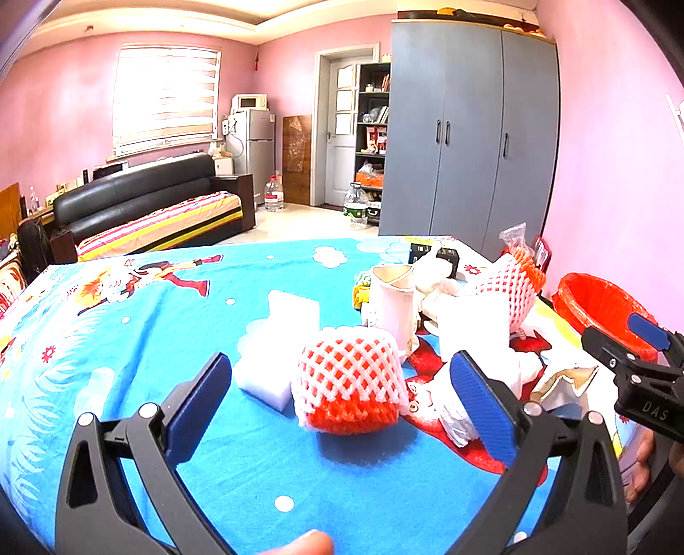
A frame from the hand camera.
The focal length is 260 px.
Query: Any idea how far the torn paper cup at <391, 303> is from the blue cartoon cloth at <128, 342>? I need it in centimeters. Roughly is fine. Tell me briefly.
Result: approx 31cm
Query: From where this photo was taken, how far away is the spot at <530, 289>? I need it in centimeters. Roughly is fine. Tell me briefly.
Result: That's 25cm.
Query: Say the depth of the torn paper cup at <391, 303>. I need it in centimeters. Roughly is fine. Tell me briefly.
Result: Estimated at 23cm.
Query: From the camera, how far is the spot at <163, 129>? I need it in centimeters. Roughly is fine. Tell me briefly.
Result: Around 219cm.
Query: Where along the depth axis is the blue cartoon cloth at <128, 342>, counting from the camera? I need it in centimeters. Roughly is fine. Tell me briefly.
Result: I'd say 24cm.
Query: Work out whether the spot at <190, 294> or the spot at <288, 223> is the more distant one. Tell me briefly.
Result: That would be the spot at <288, 223>.
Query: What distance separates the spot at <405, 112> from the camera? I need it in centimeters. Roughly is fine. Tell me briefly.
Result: Approximately 151cm.
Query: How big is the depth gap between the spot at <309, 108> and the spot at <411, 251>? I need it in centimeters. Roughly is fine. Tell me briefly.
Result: 235cm farther.
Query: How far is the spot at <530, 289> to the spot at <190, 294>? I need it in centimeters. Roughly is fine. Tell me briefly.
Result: It comes to 46cm.
